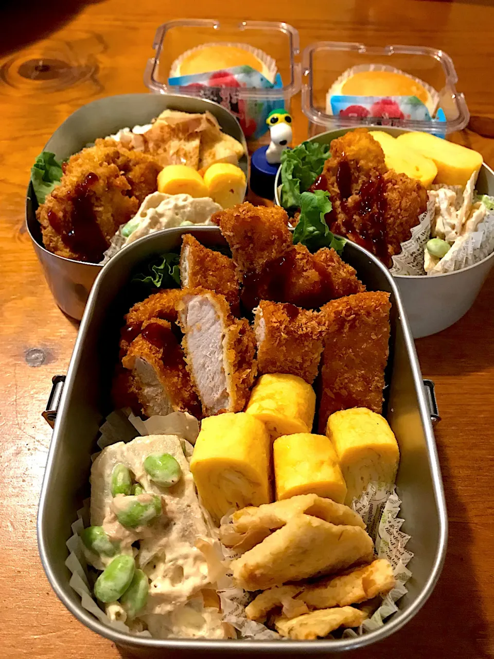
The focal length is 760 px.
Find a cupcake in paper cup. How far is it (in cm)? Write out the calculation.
Position in the image: (230, 81)
Opposite edges: (180, 56), (282, 106)
Size in the image = sqrt((282 - 180)^2 + (106 - 56)^2) = 114 px
True size ≈ 6.3 cm
Distance from the camera = focal length * true size / size in the image = 760 * 6.3 / 114 = 42.0 cm
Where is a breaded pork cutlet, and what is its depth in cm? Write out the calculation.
Position in the image: (354, 354)
Opposite edges: (323, 432), (367, 292)
Size in the image = sqrt((367 - 323)^2 + (432 - 292)^2) = 147 px
True size ≈ 5.1 cm
Distance from the camera = focal length * true size / size in the image = 760 * 5.1 / 147 = 26.4 cm
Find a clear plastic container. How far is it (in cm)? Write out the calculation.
Position in the image: (394, 57)
Opposite edges: (303, 75), (462, 94)
Size in the image = sqrt((462 - 303)^2 + (94 - 75)^2) = 160 px
True size ≈ 9.5 cm
Distance from the camera = focal length * true size / size in the image = 760 * 9.5 / 160 = 45.1 cm
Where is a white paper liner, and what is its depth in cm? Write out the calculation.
Position in the image: (108, 437)
Opposite edges: (81, 603), (150, 417)
Size in the image = sqrt((150 - 81)^2 + (603 - 417)^2) = 198 px
True size ≈ 7.1 cm
Distance from the camera = focal length * true size / size in the image = 760 * 7.1 / 198 = 27.3 cm
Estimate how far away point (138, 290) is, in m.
0.297
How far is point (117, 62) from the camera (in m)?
0.485
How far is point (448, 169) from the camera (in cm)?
34.8
